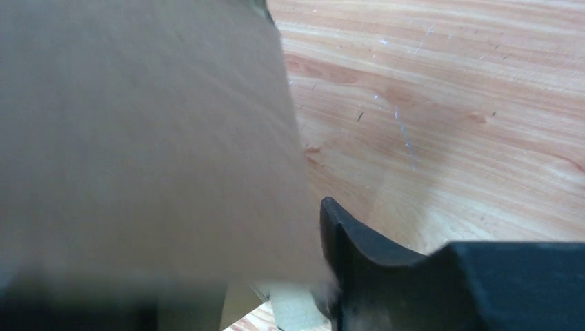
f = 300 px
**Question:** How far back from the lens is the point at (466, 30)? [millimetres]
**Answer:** 188

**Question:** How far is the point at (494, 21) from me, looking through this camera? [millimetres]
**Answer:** 182

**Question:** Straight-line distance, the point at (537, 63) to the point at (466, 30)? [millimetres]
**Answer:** 45

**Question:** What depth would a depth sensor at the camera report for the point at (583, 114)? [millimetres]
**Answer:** 159

